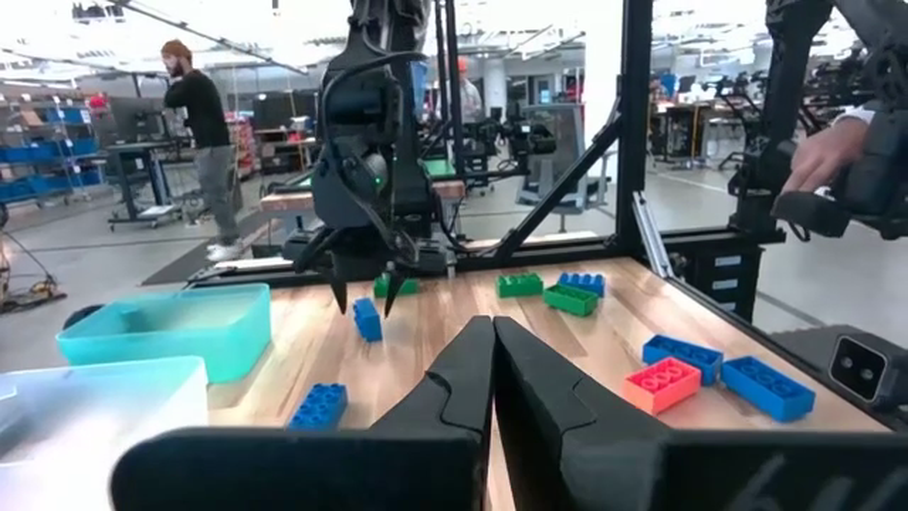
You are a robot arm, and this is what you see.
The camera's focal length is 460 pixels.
Operator: Is it more than 82 cm in a straight line from the gripper's fingertips to the red-orange block seen at <663, 383>?
Robot: nope
Operator: Should the gripper move down or up in the image to stay away from the blue block seen at <773, 392>?
Robot: up
Operator: would the gripper's fingertips end up beyond the blue block seen at <773, 392> after going 10 cm forward?
Robot: nope
Operator: fingertips to the left of the blue block seen at <773, 392>?
Robot: yep
